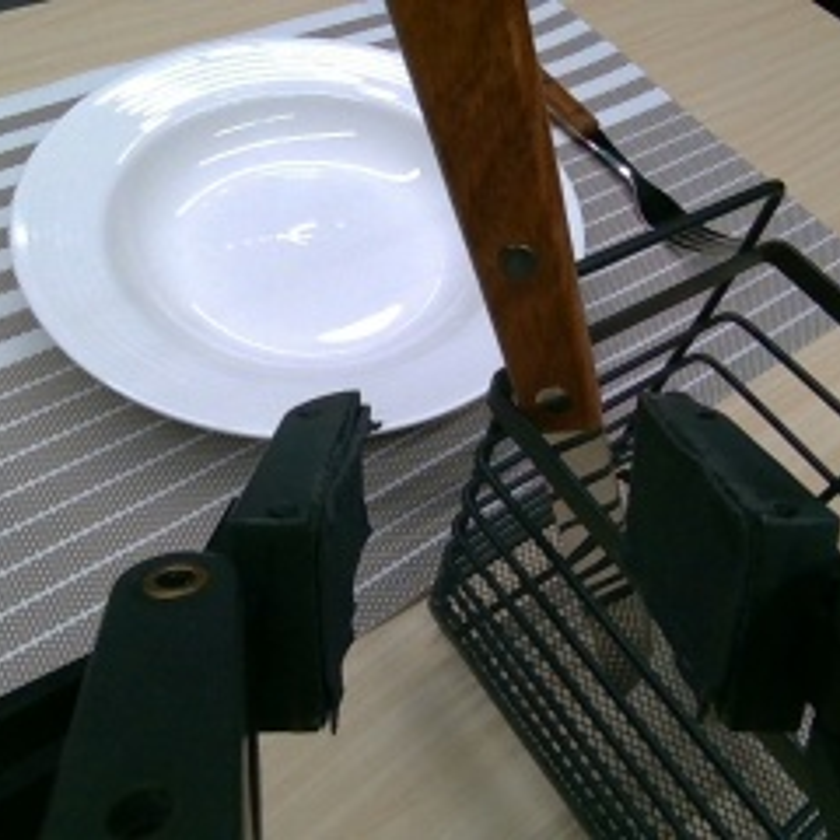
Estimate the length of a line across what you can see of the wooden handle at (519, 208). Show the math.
Physical size ~ 1.2 cm
Edge pixels: (458, 223), (564, 198)
Size in pixels = sqrt((564 - 458)**2 + (223 - 198)**2) = 109 px
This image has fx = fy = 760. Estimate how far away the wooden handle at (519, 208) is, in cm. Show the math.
Depth = focal length * physical size / size in pixels = 760 * 1.2 / 109 = 8.4 cm
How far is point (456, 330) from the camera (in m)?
0.274
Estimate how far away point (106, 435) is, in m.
0.264
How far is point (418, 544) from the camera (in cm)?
25.4
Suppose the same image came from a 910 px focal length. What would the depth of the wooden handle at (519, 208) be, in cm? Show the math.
Depth = focal length * physical size / size in pixels = 910 * 1.2 / 109 = 10.0 cm
